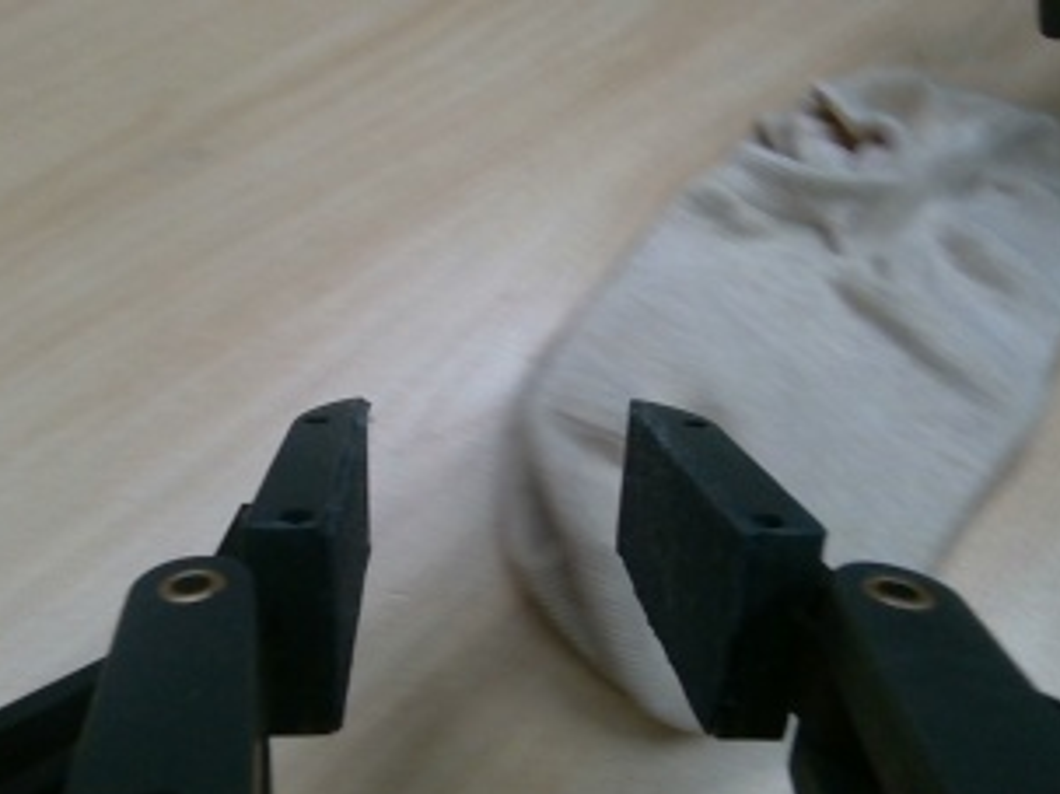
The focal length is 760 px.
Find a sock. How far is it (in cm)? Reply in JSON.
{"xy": [841, 299], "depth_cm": 16.9}
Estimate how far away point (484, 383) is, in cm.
16.7
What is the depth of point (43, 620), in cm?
14.0
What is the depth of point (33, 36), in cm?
23.3
